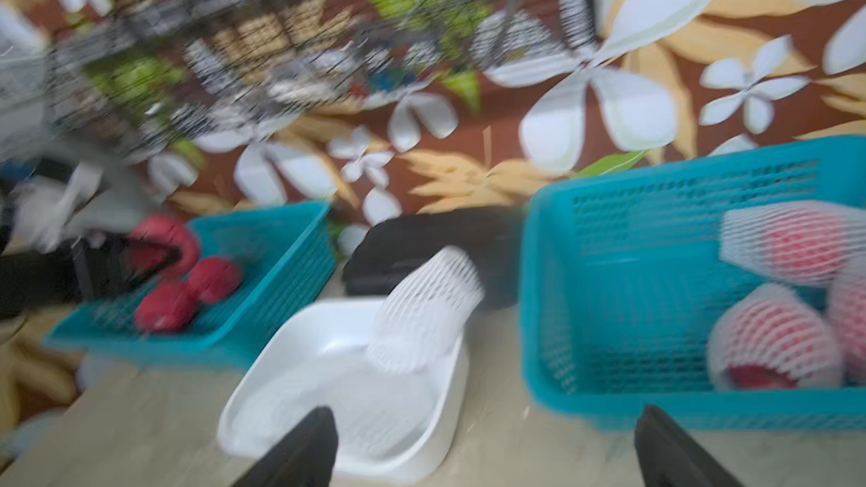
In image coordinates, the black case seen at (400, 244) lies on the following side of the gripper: left.
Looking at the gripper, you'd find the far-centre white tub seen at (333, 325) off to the left in this shot.
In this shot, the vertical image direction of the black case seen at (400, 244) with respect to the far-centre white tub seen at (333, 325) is up.
